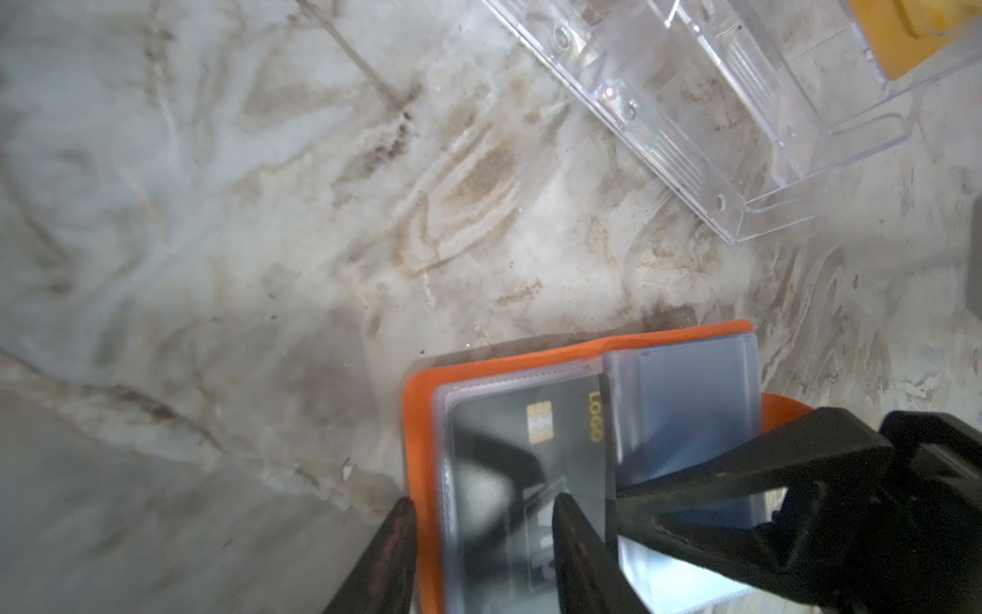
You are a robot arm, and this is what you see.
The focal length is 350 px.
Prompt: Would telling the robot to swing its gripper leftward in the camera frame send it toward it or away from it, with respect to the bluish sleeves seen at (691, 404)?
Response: away from it

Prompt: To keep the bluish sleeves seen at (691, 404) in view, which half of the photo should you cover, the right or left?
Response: left

